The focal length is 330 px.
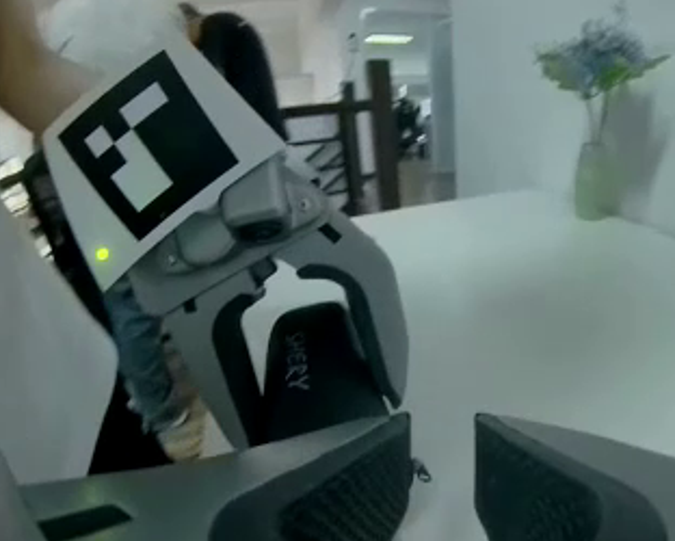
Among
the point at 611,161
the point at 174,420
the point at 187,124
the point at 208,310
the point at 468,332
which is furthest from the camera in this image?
the point at 174,420

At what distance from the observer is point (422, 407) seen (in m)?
0.204

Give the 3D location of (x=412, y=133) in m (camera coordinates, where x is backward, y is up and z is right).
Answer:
(-4.841, 2.191, 1.098)

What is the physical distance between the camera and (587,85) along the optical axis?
0.962ft

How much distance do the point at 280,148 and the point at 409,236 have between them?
1.209ft

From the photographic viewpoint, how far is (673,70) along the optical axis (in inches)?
9.66

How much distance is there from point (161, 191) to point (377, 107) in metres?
2.213

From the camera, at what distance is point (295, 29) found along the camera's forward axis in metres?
4.183

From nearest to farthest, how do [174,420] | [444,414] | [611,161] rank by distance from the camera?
[444,414] → [611,161] → [174,420]

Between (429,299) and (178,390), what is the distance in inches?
52.61

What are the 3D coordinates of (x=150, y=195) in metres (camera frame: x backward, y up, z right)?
(-0.120, 0.026, -0.070)

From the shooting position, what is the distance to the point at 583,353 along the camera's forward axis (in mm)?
201

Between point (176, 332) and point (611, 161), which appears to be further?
point (611, 161)

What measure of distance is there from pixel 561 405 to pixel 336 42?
4.864 meters

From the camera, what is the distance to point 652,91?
0.955ft

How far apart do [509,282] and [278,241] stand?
10.35 inches

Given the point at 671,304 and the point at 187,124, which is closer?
the point at 187,124

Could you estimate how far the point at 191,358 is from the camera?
163 mm

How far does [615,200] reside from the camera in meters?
0.412

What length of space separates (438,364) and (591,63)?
39.5cm

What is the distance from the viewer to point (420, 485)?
157 mm

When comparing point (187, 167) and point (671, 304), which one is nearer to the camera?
point (187, 167)

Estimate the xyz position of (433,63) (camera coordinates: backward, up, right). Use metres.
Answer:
(-4.038, 2.976, 1.219)
